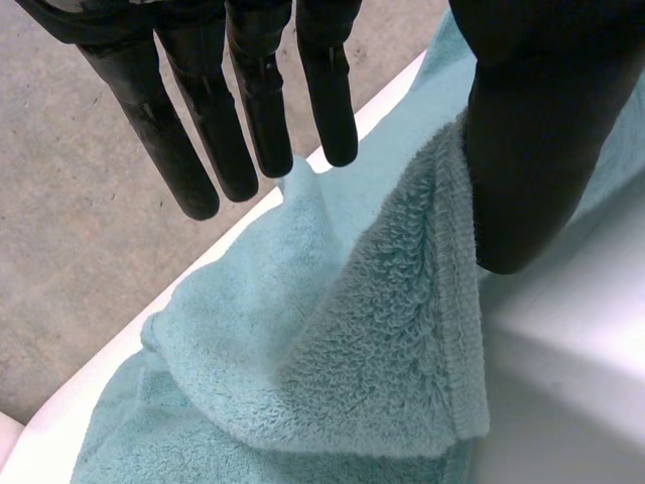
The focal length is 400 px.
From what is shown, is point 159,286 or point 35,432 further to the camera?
point 159,286

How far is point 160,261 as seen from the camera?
2.010 ft

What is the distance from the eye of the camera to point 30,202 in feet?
1.755

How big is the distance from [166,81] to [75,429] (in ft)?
1.528

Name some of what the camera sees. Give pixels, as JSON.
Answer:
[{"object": "towel", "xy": [353, 333]}]

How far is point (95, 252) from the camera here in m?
0.575

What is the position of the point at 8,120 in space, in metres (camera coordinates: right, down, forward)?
(-0.411, -0.163, 0.512)

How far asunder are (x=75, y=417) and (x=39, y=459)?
0.047m

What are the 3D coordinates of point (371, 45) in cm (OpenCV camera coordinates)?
(8.5, -35.3, 69.6)

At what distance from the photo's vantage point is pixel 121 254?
0.589 m

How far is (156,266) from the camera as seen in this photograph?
0.612 meters

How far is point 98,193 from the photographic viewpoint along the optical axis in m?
0.565

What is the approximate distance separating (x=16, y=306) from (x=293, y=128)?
19.14 inches

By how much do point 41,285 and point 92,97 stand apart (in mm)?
274

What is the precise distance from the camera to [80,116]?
54.2 cm

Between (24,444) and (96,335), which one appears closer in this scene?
(24,444)

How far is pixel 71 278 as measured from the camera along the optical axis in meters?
0.568
